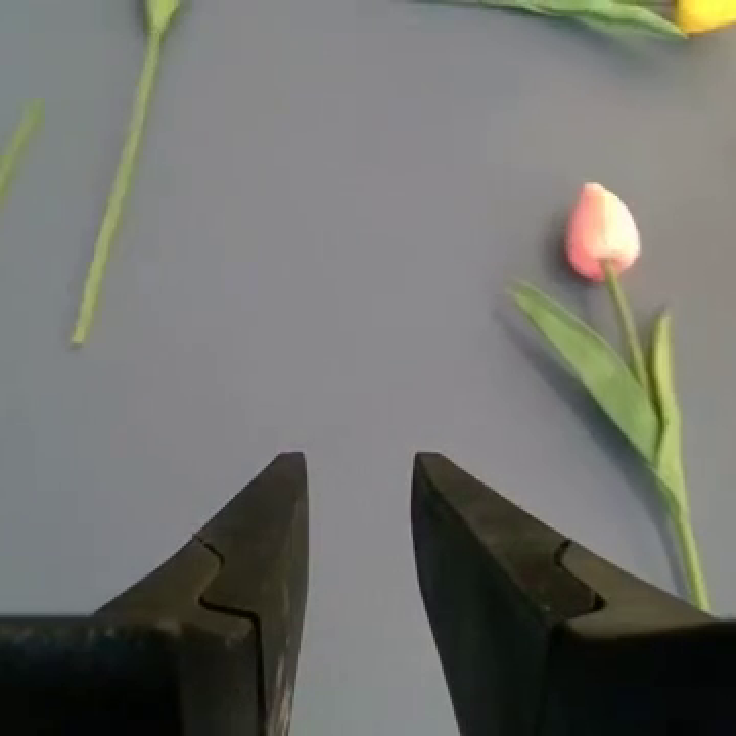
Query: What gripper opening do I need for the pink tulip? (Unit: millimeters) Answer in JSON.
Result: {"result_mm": 31}
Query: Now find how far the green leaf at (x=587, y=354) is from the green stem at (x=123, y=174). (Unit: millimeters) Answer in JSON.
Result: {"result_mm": 227}
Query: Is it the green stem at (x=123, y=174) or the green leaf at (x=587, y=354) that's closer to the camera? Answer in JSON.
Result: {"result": "green leaf"}
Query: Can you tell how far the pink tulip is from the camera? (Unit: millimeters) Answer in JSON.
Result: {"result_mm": 293}
